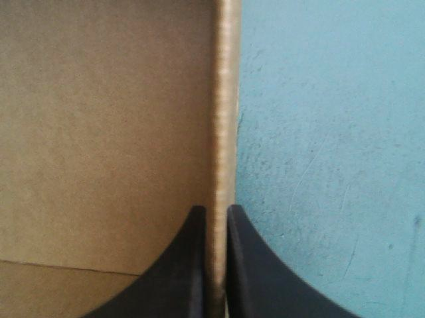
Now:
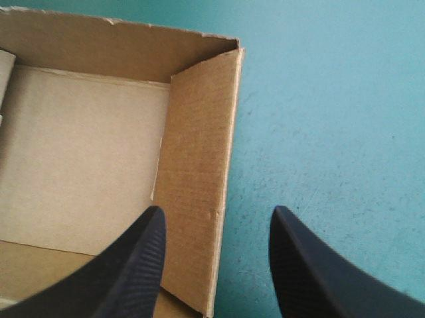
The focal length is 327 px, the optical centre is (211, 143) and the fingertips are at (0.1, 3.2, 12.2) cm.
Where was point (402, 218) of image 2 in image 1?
[408, 153]
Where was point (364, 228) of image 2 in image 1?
[374, 164]
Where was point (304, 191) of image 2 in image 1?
[316, 136]
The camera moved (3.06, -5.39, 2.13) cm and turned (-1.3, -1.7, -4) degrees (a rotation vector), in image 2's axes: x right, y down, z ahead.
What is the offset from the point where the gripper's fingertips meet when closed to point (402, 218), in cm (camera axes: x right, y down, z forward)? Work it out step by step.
Match in image 1: (408, 153)
Lens distortion: small
Corrected for the turn = (408, 153) rotated by (1.3, 1.7, 4) degrees = (420, 160)
Disparity in y = 160 - 218 = -58 px
Pixels from centre = 160 - 143 = 17 px
Depth = (focal length · move down - pixels from centre · move ahead) / disparity = (327 · (-5.39) - 17 · 2.13) / (-58) = (-1762.53 - 36.21) / (-58) = -1798.74 / (-58) = 31.0 cm
Right of the camera ≈ 17.8 cm
Down from the camera ≈ 7.1 cm
From the fingertips = (right, down, depth) - fingertips = (17.8, 7.1, 31.0) - (0.1, 3.2, 12.2) = (17.7, 3.9, 18.8) cm
Is that point where the fingertips would close? no
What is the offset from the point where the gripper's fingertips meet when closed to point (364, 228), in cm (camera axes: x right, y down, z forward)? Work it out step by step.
Match in image 1: (374, 164)
Lens distortion: small
Corrected for the turn = (374, 164) rotated by (1.3, 1.7, 4) degrees = (384, 169)
Disparity in y = 169 - 228 = -59 px
Pixels from centre = 169 - 143 = 26 px
Depth = (focal length · move down - pixels from centre · move ahead) / disparity = (327 · (-5.39) - 26 · 2.13) / (-59) = (-1762.53 - 55.38) / (-59) = -1817.91 / (-59) = 30.8 cm
Right of the camera ≈ 14.2 cm
Down from the camera ≈ 7.9 cm
From the fingertips = (right, down, depth) - fingertips = (14.2, 7.9, 30.8) - (0.1, 3.2, 12.2) = (14.1, 4.7, 18.6) cm
Is that point where the fingertips would close? no
